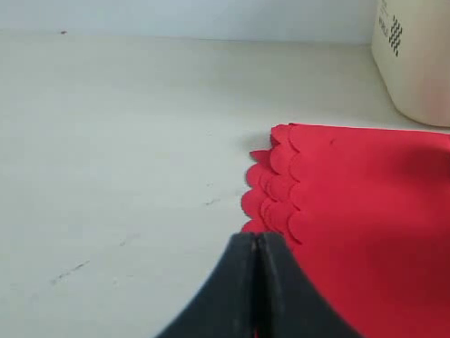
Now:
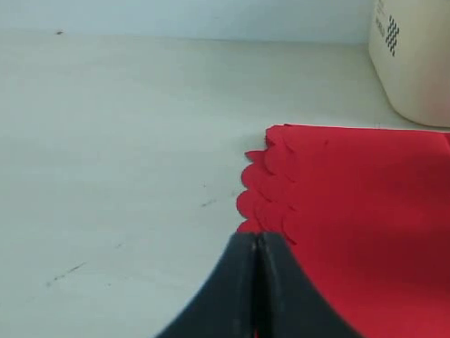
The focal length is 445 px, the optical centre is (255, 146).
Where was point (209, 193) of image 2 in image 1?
[213, 192]
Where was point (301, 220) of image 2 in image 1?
[306, 219]
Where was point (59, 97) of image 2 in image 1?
[62, 96]
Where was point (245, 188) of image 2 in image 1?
[249, 188]
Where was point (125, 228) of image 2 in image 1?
[130, 227]
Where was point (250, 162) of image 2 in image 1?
[255, 161]
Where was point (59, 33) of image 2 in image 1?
[61, 33]
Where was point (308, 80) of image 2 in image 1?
[310, 80]
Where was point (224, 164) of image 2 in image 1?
[228, 163]
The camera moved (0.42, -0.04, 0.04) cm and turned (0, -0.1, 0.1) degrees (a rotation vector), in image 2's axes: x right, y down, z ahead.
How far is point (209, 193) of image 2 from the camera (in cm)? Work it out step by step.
Same point in image 1: (213, 192)
Lens distortion: small
Corrected for the turn = (213, 192) rotated by (0, 0.1, -0.1) degrees = (214, 192)
Parallax in x = 214 - 209 = 5 px, too small to triangulate
Estimated depth ~ 38.7 cm
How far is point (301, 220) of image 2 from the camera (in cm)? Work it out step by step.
Same point in image 1: (306, 219)
Lens distortion: small
Corrected for the turn = (306, 219) rotated by (0, 0.1, -0.1) degrees = (307, 219)
Parallax in x = 307 - 301 = 6 px, too small to triangulate
Estimated depth ~ 35.8 cm
